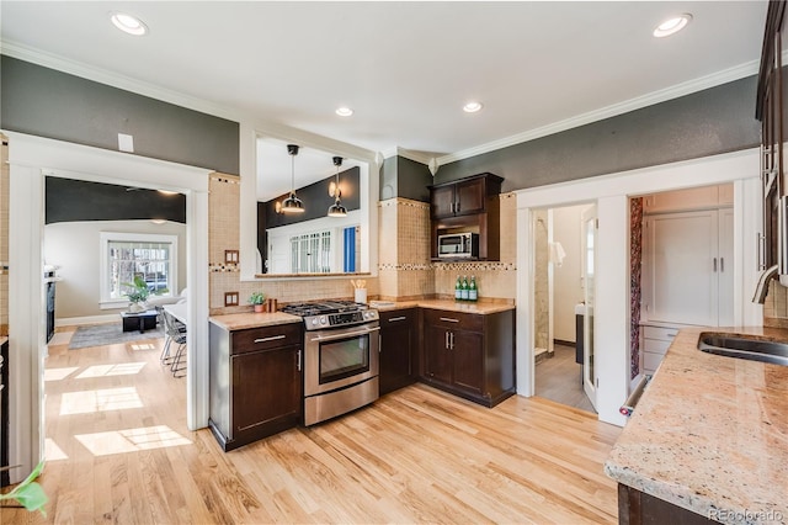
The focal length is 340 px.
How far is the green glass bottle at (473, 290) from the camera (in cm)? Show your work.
Edges: (473, 275), (473, 301)
Actual size ≈ 29.3 cm
Size in pixels = 301 - 275 = 26 px
Depth = focal length * actual size / size in pixels = 340 * 29.3 / 26 = 383.2 cm
